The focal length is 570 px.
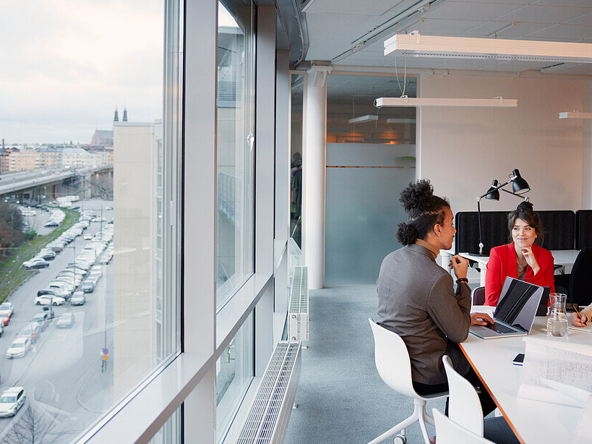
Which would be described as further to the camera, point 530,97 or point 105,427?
point 530,97

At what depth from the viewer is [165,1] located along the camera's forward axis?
2213 millimetres

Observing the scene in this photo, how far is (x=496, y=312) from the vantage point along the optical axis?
2.96 metres

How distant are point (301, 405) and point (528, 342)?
196cm

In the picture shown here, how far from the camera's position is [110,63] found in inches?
65.8

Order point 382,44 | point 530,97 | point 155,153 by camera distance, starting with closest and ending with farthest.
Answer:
point 155,153
point 382,44
point 530,97

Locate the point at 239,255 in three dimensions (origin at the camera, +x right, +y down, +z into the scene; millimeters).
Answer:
(-392, 235, 4010)

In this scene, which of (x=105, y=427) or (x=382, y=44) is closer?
(x=105, y=427)

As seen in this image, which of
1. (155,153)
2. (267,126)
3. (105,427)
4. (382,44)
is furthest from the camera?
(382,44)

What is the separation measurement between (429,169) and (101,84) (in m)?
6.78

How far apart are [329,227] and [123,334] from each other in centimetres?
646

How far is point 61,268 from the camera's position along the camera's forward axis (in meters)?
1.38

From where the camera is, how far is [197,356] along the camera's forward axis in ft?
7.42

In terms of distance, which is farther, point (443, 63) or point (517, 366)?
point (443, 63)

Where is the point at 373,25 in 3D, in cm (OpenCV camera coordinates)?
(78, -199, 575)

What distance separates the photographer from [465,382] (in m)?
1.87

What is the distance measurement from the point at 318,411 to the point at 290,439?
0.43 metres

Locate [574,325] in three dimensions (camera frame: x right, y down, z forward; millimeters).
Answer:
(1417, 525, 2836)

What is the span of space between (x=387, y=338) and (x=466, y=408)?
77cm

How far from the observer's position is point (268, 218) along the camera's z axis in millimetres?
4497

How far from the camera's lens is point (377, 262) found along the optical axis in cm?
824

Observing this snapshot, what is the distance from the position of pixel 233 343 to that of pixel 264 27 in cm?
248

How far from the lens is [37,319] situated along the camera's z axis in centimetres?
126
